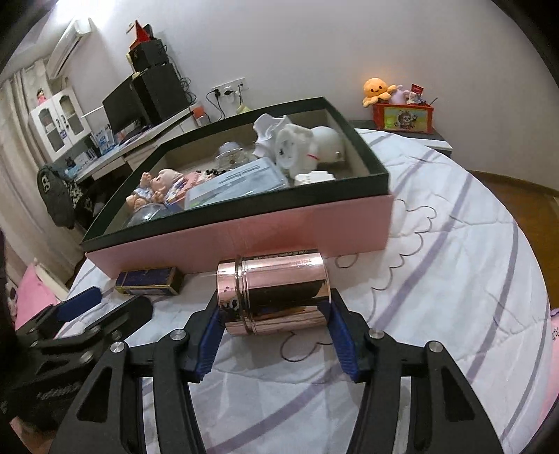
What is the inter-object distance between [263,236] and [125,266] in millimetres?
143

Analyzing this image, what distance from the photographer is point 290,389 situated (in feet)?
0.309

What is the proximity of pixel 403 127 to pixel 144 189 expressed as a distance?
1179mm

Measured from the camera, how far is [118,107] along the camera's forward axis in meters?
1.093

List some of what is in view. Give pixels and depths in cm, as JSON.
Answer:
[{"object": "shiny rose-gold can", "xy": [276, 295], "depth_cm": 9.8}, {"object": "orange plush", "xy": [377, 90], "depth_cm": 80.4}, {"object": "blue tin", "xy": [150, 281], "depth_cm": 15.9}]

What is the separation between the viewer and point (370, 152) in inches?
4.72

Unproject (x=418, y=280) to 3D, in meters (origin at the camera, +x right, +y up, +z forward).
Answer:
(0.090, -0.026, 0.113)

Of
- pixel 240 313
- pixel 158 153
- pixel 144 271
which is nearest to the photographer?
pixel 240 313

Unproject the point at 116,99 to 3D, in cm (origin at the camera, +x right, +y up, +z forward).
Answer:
(-121.9, 107.4, 104.4)

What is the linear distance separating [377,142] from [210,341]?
0.276 metres

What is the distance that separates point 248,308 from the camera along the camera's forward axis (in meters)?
0.098

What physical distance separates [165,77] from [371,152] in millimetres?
1434

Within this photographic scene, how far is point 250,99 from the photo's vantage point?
1.155 m

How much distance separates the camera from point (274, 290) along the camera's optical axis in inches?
3.88

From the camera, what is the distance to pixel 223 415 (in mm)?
89

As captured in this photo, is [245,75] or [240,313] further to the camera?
[245,75]

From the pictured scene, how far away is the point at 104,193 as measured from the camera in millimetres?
1396

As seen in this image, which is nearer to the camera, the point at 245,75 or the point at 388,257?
the point at 388,257
